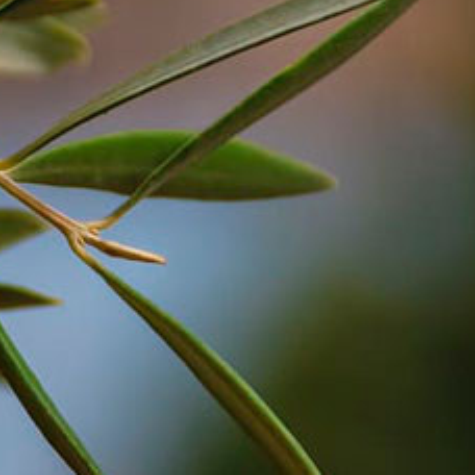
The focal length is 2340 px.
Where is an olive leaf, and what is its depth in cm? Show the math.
Location: (190, 184)
Edge pixels: (15, 167), (332, 180)
Size in the image = sqrt((332 - 15)^2 + (180 - 167)^2) = 317 px
Actual size ≈ 4.3 cm
Depth = focal length * actual size / size in the image = 2340 * 4.3 / 317 = 31.7 cm
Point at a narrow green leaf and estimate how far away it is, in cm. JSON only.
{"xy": [259, 32], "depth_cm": 28.1}
